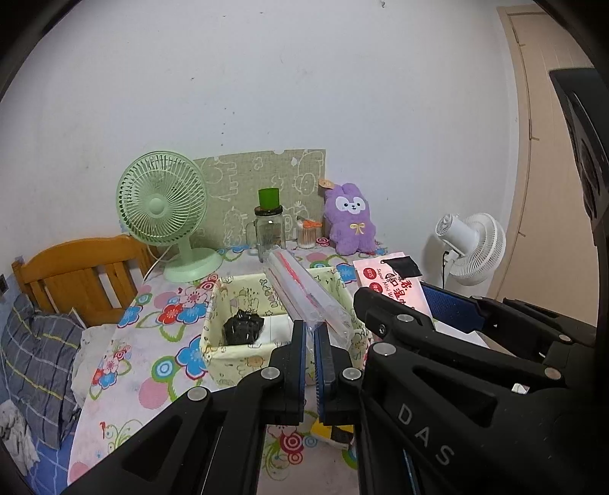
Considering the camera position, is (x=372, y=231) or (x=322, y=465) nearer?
(x=322, y=465)

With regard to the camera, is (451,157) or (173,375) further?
(451,157)

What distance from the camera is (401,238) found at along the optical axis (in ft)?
2.766

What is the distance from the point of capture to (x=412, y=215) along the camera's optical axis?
808 millimetres

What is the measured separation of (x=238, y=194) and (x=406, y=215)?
593 millimetres

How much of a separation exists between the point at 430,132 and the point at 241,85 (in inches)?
25.95

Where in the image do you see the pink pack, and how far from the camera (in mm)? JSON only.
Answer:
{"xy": [388, 281], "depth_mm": 134}

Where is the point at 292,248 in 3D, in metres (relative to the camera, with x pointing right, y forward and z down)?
(-0.043, 0.687, -0.050)

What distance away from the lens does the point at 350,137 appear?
633mm

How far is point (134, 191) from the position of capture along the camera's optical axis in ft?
1.205

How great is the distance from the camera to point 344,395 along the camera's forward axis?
0.234 ft

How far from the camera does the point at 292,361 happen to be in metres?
0.086

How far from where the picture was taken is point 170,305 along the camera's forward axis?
44.6cm

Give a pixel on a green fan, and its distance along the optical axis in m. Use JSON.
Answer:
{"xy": [164, 205], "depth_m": 0.397}

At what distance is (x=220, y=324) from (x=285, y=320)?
0.346 ft

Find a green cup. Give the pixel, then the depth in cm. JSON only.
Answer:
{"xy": [268, 198], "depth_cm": 54.5}

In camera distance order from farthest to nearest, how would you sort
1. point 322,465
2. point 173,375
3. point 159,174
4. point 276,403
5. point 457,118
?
point 457,118, point 159,174, point 173,375, point 322,465, point 276,403

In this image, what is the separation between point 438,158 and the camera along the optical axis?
28.35 inches

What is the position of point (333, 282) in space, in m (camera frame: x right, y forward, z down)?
(0.042, 0.372, 0.026)

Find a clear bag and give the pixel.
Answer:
(305, 289)

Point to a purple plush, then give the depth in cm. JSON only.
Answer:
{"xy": [352, 221], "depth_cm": 62.4}

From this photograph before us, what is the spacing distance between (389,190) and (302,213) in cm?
31.4

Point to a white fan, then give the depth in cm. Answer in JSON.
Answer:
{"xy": [472, 243], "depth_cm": 67.9}
